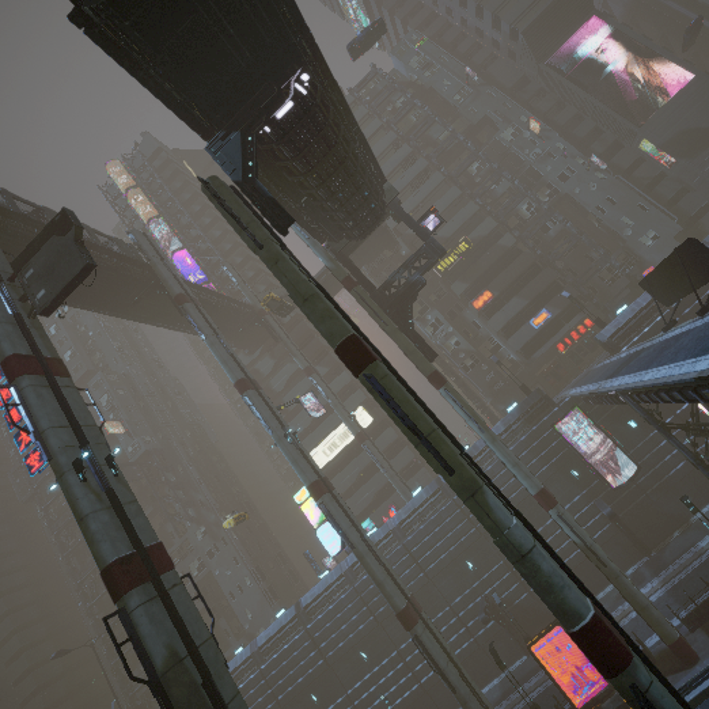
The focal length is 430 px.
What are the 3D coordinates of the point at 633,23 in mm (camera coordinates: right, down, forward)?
(47886, -56716, 68594)

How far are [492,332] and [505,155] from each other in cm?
2263

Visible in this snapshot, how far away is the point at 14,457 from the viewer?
247 feet

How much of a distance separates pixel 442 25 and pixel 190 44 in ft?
203

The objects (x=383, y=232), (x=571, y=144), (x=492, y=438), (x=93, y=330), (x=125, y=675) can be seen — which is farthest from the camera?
(x=93, y=330)

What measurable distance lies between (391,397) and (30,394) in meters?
13.8

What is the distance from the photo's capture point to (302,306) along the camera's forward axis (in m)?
13.5

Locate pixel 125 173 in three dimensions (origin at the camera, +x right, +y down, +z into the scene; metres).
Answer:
(-37.83, -30.31, 71.61)

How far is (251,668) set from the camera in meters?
43.3

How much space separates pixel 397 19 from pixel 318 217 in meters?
57.3

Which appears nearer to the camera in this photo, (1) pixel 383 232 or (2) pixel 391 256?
(1) pixel 383 232

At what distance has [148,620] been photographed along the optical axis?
1414cm

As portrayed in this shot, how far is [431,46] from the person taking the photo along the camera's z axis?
57.4 meters

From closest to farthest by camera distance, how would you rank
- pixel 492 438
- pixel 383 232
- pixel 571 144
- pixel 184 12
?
1. pixel 184 12
2. pixel 492 438
3. pixel 383 232
4. pixel 571 144

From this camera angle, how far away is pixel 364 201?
2419 cm

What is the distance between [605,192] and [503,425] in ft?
103

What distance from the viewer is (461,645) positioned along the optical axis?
37090 millimetres

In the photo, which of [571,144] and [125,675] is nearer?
[571,144]

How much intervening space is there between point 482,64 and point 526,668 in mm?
67825

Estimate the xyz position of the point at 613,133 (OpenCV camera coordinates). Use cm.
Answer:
(3162, -2699, 4993)

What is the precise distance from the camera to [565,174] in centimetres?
5006

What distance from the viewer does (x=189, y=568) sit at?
62.4 meters

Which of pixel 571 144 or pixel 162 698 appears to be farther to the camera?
pixel 571 144
